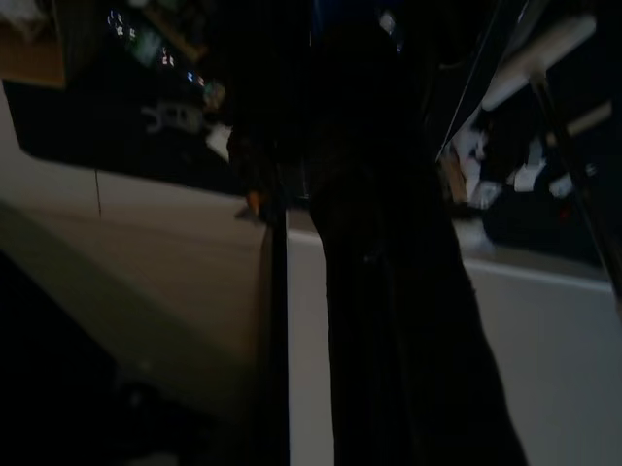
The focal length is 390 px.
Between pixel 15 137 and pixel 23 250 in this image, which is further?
pixel 23 250

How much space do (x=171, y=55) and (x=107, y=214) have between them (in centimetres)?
36.2

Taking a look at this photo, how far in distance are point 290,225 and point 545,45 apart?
51.9cm

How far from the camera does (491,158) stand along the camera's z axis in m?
0.755

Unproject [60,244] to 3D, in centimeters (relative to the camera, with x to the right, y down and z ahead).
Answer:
(-52.9, 1.0, 77.2)

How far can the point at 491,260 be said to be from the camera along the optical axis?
913 mm

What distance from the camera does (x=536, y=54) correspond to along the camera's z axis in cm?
58.1

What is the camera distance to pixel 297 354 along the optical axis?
611 mm

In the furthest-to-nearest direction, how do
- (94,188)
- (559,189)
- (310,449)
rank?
1. (559,189)
2. (94,188)
3. (310,449)

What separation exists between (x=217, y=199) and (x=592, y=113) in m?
0.732

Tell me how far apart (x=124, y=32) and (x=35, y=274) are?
595 millimetres

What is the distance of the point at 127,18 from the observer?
0.485m

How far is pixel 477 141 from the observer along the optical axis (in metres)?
0.725

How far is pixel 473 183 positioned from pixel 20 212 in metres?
0.897

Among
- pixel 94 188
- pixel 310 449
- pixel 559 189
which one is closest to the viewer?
pixel 310 449

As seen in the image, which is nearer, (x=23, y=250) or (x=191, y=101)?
(x=191, y=101)

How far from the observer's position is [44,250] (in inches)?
30.62

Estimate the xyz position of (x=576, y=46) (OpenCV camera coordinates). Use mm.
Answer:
(433, -323, 631)

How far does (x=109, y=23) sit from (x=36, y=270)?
580 millimetres

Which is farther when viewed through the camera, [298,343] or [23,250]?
[23,250]

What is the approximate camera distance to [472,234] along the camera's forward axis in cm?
84.8

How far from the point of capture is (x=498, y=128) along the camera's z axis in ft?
2.346

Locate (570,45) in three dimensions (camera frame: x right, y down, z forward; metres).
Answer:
(0.386, -0.296, 0.576)
